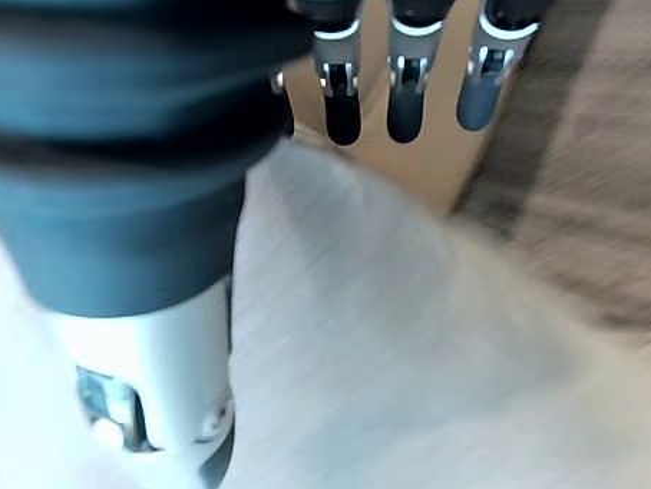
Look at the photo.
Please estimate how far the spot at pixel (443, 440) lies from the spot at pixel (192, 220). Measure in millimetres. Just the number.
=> 80
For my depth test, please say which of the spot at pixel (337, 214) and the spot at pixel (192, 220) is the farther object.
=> spot at pixel (337, 214)
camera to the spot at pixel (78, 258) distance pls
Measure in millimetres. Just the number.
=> 51
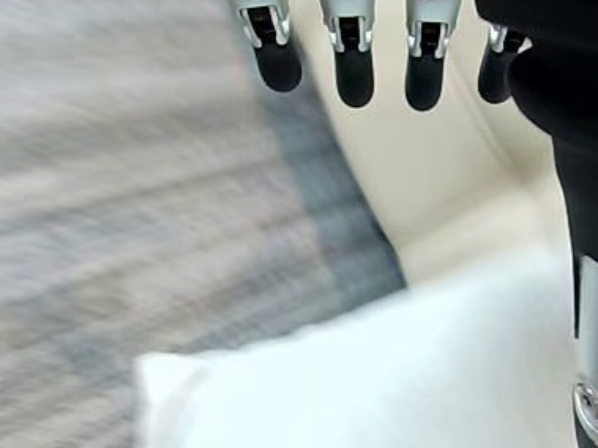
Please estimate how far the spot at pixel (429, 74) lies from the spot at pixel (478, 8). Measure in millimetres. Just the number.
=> 118
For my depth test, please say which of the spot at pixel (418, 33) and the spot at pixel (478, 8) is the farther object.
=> spot at pixel (418, 33)
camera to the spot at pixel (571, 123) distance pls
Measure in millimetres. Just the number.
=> 51
